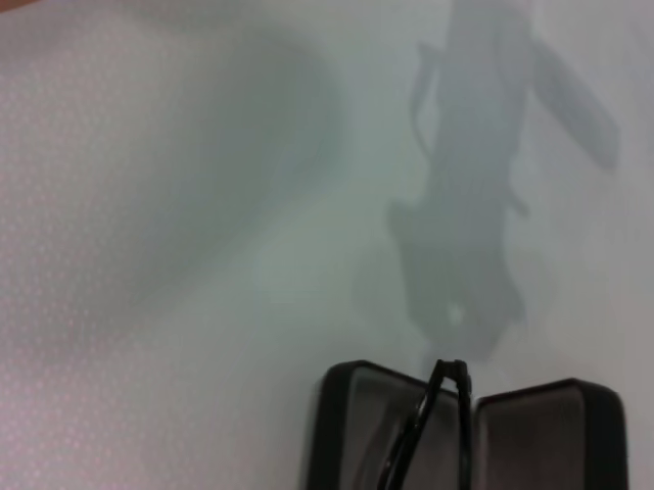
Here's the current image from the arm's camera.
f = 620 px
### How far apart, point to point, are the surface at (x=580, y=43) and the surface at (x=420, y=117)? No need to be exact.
Approx. 18 centimetres.

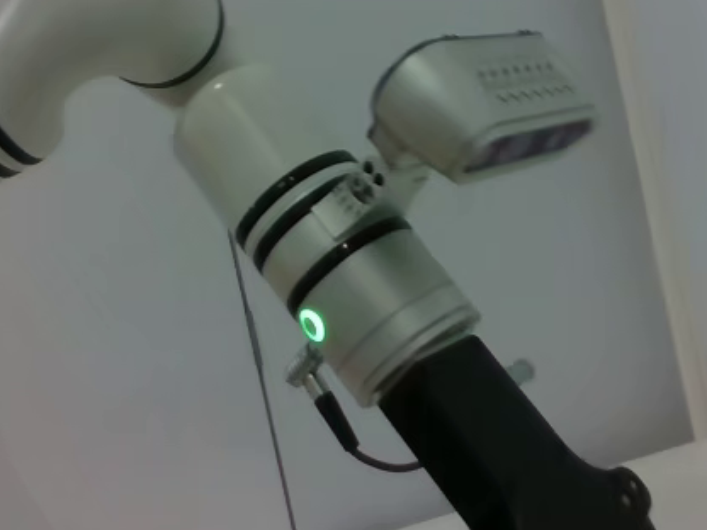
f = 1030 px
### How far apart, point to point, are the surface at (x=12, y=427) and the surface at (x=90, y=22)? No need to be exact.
Approx. 47 centimetres.

